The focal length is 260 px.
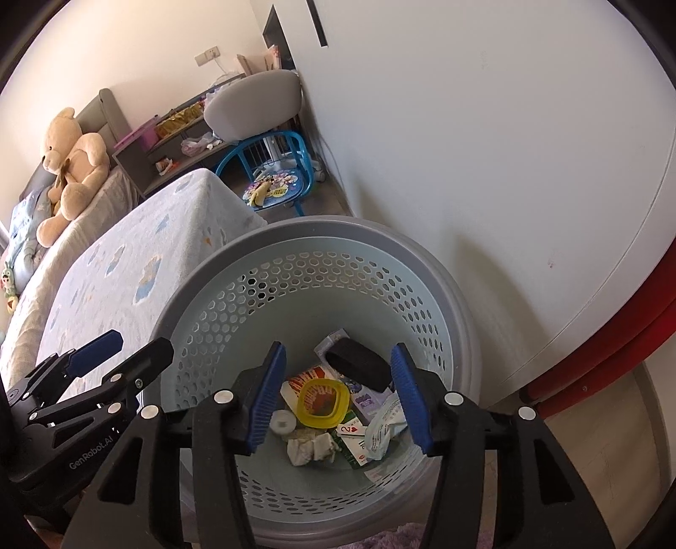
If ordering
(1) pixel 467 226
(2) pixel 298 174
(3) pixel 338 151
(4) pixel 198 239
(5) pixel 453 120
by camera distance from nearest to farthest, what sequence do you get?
(5) pixel 453 120
(1) pixel 467 226
(4) pixel 198 239
(3) pixel 338 151
(2) pixel 298 174

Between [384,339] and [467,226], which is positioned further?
[384,339]

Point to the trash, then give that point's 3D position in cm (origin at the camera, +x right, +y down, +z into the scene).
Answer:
[323,401], at (-2.1, 16.4, 33.4)

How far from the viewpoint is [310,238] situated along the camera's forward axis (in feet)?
0.806

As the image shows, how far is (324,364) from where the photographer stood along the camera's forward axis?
35.0 centimetres

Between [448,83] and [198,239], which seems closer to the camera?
[448,83]

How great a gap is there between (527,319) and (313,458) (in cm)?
29.5

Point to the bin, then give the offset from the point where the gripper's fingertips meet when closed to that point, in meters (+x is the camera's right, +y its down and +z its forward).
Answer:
(219,270), offset (-0.119, -0.049, 0.110)

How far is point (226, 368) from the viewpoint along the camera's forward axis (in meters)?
0.268

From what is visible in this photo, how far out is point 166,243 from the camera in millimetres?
338

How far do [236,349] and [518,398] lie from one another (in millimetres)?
558

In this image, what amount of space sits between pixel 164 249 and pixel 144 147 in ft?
4.783

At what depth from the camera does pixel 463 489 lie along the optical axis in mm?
40

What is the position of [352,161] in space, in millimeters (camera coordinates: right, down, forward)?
(33, -297, 587)

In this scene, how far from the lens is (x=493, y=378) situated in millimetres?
265

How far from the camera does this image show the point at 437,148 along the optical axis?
0.727 feet

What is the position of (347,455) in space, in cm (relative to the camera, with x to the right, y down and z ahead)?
(1.2, 23.8, 30.2)

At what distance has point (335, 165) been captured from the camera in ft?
2.705

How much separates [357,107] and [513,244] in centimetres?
35.5
